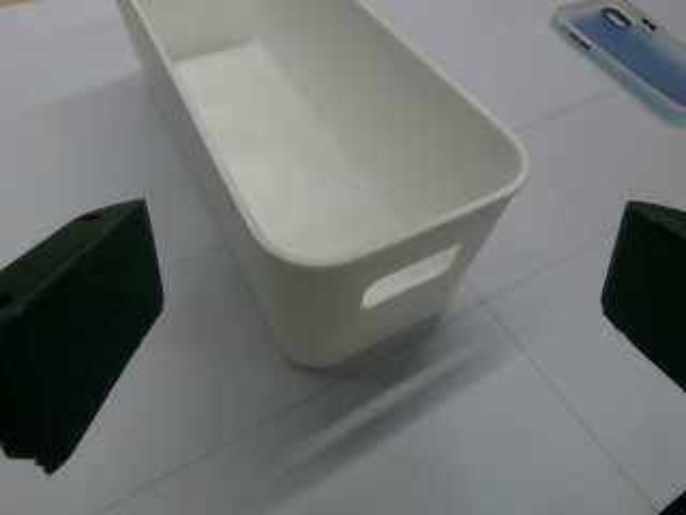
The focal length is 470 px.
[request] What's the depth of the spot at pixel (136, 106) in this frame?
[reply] about 30.4 centimetres
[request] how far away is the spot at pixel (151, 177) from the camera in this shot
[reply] about 26.8 centimetres
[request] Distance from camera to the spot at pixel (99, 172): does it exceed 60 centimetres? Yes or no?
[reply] no
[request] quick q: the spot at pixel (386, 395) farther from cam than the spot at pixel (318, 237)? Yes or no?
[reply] no
